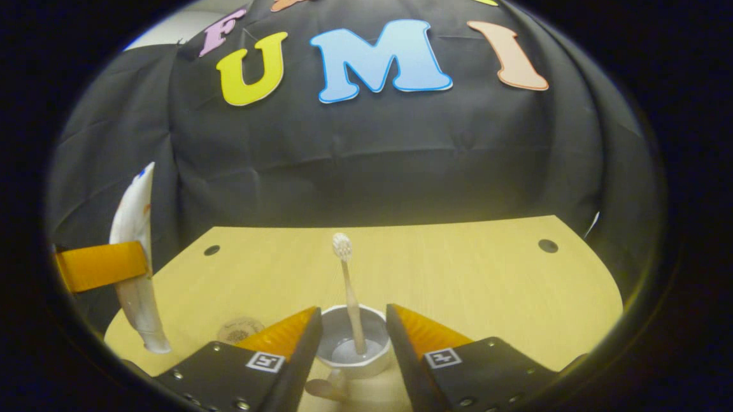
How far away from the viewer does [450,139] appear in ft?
1.520

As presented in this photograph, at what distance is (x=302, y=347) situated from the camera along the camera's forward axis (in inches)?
3.21

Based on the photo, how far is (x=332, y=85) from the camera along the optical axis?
1.557 feet

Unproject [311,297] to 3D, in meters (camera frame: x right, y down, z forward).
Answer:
(-0.086, 0.165, 0.289)

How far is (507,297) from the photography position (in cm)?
23.2

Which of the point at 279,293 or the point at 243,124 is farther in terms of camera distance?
the point at 243,124

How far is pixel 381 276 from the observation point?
334 millimetres

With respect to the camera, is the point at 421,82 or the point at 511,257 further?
the point at 421,82

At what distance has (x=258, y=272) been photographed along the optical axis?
1.141 feet

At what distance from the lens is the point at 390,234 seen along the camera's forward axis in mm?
469

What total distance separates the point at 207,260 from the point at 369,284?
15.89 inches

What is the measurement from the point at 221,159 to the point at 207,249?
39.9cm

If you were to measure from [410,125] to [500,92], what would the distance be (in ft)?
0.933

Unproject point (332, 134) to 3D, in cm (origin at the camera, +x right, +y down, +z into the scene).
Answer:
(-9.1, -22.3, 52.7)

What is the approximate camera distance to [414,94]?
1.448 feet

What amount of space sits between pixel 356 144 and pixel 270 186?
32.1cm

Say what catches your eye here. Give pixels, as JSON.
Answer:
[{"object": "cup", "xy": [352, 351]}, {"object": "toothbrush", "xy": [353, 306]}]

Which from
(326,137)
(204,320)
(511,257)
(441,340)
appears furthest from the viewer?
(326,137)
